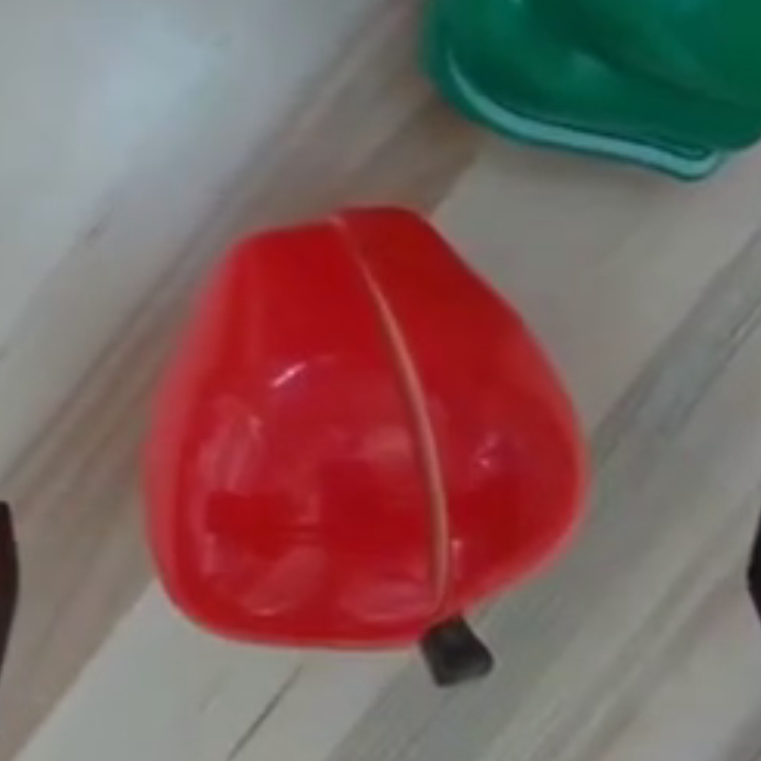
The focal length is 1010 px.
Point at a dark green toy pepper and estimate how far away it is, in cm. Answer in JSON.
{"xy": [635, 20], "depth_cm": 12.0}
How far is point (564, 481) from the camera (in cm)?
13.0
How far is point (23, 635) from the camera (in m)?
0.171
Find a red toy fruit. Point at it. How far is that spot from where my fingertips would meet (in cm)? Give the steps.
Where the fingertips would meet: pixel (377, 542), depth ~ 11.0 cm
Red toy fruit: pixel (369, 450), depth ~ 11.8 cm
Forward = object depth - fingertip depth = 11.8 - 11.0 = 0.8 cm
Right of the fingertips ~ 0.0 cm
Down from the fingertips ~ -0.9 cm
Straight-line distance = sqrt(forward**2 + right**2 + down**2) = sqrt(0.8**2 + 0.0**2 + (-0.9)**2) = 1.2 cm
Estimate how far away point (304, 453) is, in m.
0.118
